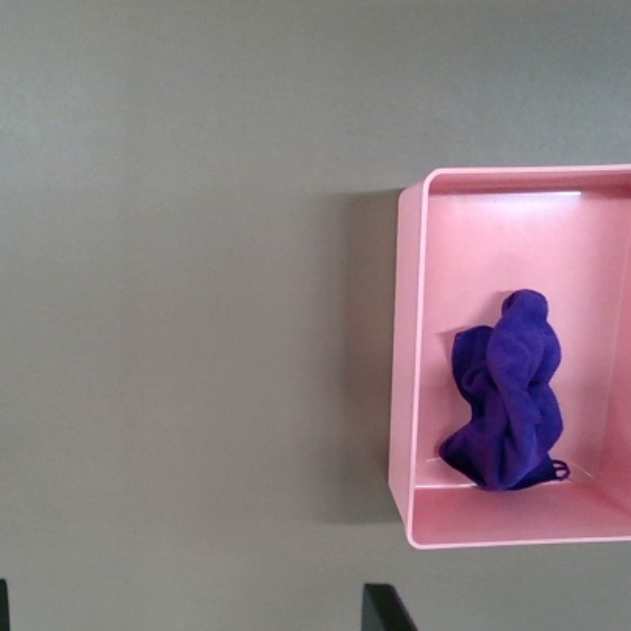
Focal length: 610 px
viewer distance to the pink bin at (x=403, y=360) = 54.4 centimeters
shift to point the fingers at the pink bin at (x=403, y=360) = 16.9 centimeters right and 3.1 centimeters up
